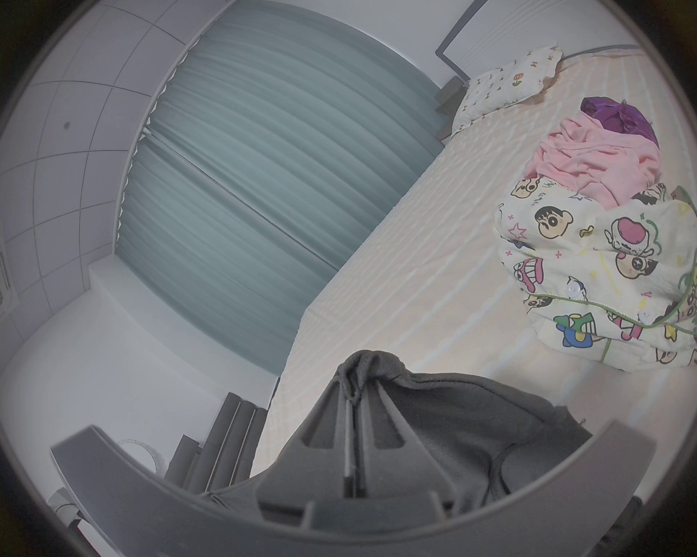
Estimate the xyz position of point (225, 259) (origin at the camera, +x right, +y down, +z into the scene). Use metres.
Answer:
(-1.140, -0.174, 1.551)

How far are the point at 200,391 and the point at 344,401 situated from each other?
2392 mm

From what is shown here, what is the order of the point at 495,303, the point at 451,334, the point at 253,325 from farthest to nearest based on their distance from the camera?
the point at 253,325, the point at 451,334, the point at 495,303

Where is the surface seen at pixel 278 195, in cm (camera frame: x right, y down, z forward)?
(-53.4, -63.3, 131.7)

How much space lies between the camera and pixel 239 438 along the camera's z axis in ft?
4.137

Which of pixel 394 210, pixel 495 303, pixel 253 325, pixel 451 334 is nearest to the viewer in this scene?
pixel 495 303

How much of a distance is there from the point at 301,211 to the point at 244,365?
1.997 meters

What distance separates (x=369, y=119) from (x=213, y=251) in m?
1.716

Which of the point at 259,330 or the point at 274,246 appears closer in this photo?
the point at 274,246

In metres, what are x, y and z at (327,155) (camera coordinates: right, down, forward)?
(-0.149, -0.885, 1.206)

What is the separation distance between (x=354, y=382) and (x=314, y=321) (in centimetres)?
91.6

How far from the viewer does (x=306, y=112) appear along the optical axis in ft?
3.473

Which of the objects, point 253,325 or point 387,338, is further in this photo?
point 253,325

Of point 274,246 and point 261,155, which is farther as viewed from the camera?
point 274,246

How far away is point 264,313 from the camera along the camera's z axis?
5.993 ft

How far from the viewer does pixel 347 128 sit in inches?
44.35

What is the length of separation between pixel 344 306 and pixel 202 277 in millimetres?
1717

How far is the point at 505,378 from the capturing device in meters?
0.156

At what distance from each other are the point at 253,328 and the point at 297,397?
63.63 inches

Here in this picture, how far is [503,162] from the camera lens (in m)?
0.356

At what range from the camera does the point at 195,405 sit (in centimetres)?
134.0

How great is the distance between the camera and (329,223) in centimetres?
141.1

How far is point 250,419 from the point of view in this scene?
5.040ft
